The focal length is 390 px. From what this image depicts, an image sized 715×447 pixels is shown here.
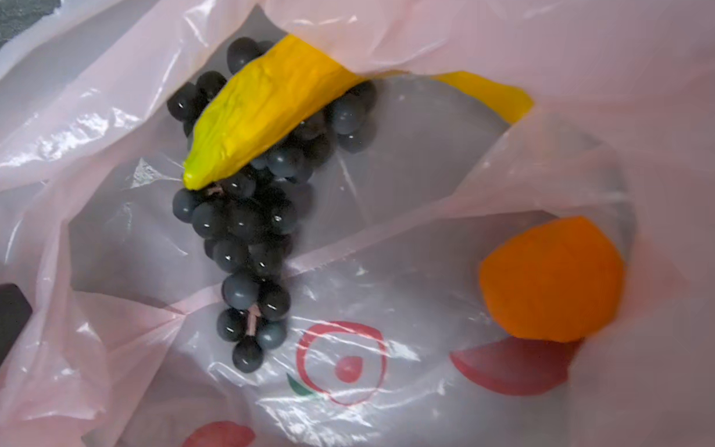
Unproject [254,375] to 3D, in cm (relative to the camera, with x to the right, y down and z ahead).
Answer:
(-6.1, 8.3, 21.5)

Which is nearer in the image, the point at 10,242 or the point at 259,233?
the point at 10,242

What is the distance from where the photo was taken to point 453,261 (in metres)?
0.227

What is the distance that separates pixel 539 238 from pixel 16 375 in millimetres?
230

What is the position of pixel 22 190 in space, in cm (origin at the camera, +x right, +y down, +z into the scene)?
(-12.8, -1.3, 12.8)

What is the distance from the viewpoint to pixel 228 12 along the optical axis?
0.120m

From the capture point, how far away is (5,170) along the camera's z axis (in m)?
0.112

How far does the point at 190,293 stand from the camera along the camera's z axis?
0.221 m

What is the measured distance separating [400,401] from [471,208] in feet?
0.347

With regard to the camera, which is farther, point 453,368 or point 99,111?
point 453,368

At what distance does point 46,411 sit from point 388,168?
20.2 cm

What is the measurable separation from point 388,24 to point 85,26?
9.4cm

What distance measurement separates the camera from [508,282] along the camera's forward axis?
0.626ft

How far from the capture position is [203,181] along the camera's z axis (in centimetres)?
12.8

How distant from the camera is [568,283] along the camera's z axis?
18.3cm

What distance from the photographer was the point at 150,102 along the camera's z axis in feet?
0.398

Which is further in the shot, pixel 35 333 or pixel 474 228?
pixel 474 228

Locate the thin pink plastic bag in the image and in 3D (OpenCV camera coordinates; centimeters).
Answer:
[45, 150], at (-10.4, -2.4, 11.5)
